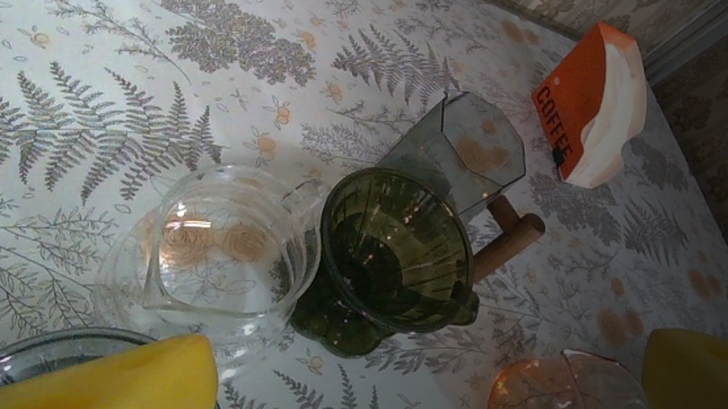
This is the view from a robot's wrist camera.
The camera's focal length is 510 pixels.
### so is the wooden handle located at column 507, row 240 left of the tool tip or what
Nope

